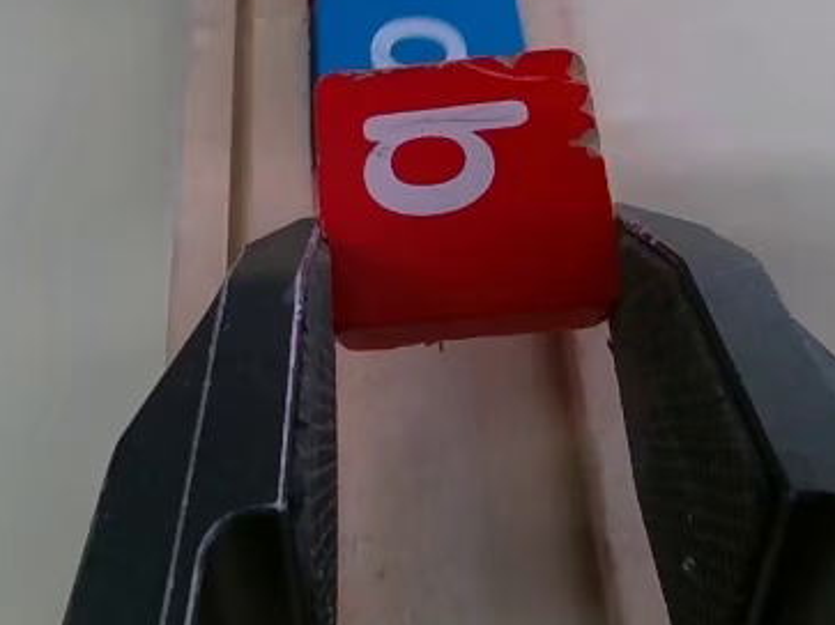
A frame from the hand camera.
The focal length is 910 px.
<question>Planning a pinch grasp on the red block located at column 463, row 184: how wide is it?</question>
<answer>0.030 m</answer>
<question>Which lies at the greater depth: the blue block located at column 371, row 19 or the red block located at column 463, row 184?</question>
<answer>the blue block</answer>
